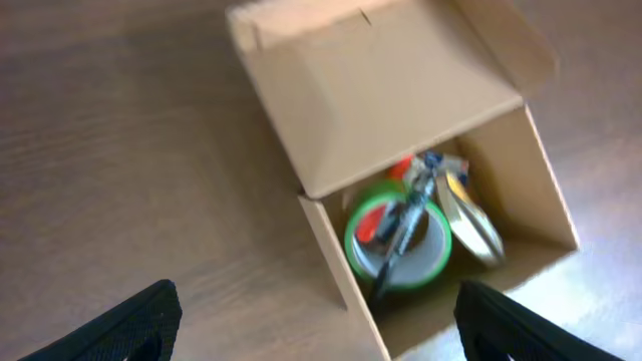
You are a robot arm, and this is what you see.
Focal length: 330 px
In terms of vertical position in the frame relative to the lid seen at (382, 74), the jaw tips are further down.
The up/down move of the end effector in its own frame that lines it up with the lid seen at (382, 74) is 0.034 metres up.
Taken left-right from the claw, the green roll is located 0.089 metres right.
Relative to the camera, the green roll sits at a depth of 0.288 metres.
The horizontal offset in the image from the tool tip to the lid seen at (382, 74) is 0.048 metres right.
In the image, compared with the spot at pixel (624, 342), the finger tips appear higher.
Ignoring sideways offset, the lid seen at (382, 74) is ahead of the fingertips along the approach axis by 0.201 metres.
